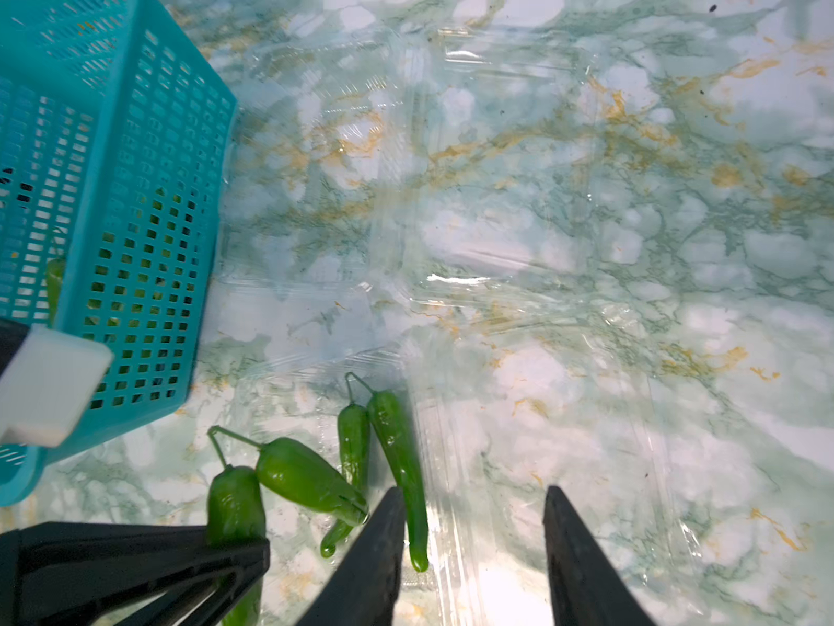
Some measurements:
Q1. How far forward must the end effector still travel before its fingertips draw even with the container at (x=286, y=401) in centimetres? Format: JSON
A1. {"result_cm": 15.1}

Q2. What distance is the small green pepper at (x=387, y=417) from the robot's fingertips in centimetres? Format: JSON
A2. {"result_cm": 14.7}

Q3. How far is the container at (x=286, y=401) laterally from where the fingertips are in centimetres? Format: JSON Count right as positive.
A3. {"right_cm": -13.9}

